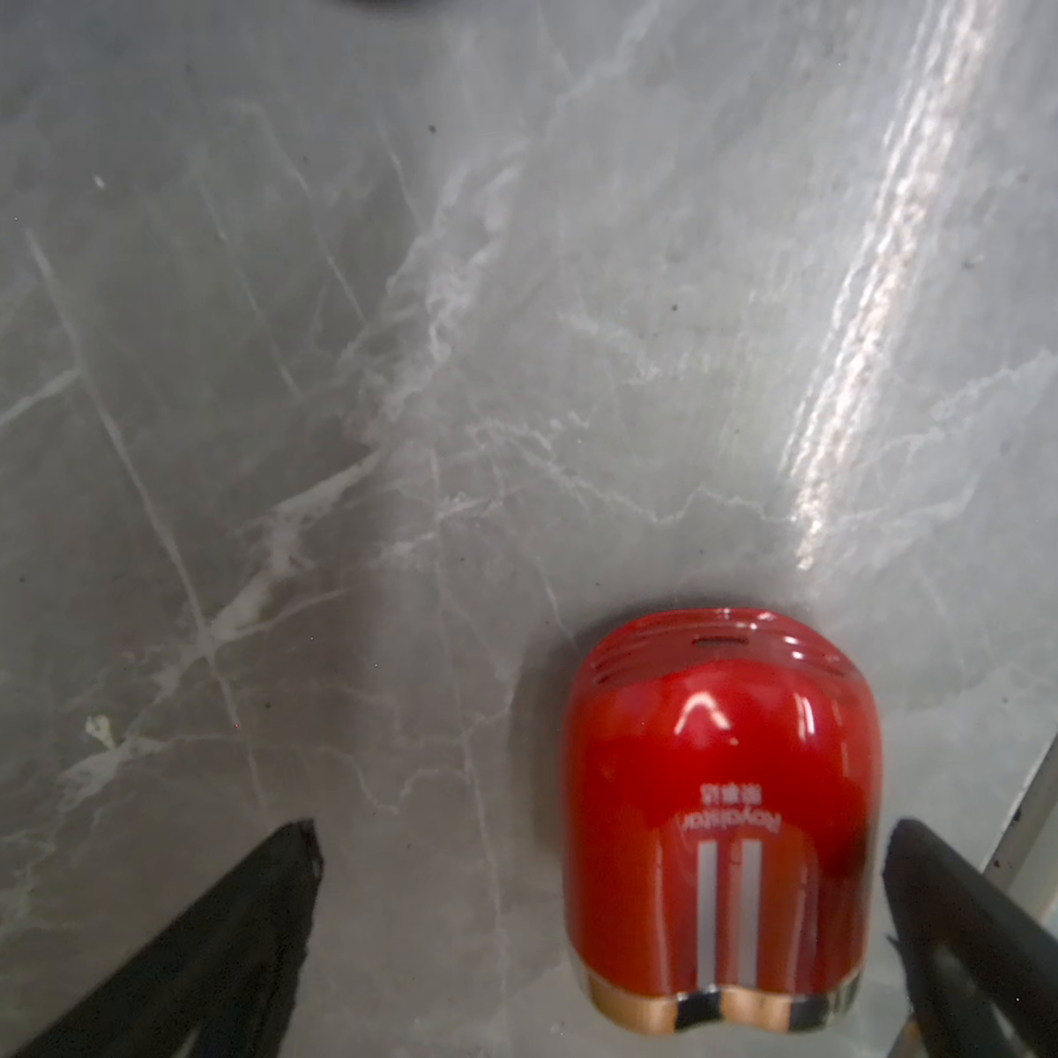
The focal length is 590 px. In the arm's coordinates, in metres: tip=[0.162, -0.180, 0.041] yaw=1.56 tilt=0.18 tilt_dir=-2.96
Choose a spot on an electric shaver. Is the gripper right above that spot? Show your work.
Electric shaver: pixel (719, 786)
Spot straight below the gripper: (605, 851)
Gap right in the picture ≈ 0.017 m
Gap up in the picture ≈ 0.012 m
Picture right, in the arm's axes = (cos(yaw), sin(yaw)) = (cos(1.56), sin(1.56)) = (0.011, 1.000)
Picture up, in the arm's axes = (-sin(yaw), cos(yaw)) = (-1.000, 0.011)
Move = gap right * picture right + gap up * picture up = 0.017 * (0.011, 1.000) + 0.012 * (-1.000, 0.011) = (-0.012, 0.017) m
Goal = tip + move = (0.162, -0.180) + (-0.012, 0.017) = (0.150, -0.163) m
Distance to move = sqrt((-0.012)^2 + 0.017^2) = 0.021 m
Lined up (within 0.02 m)? 0.021 >= 0.02, so no
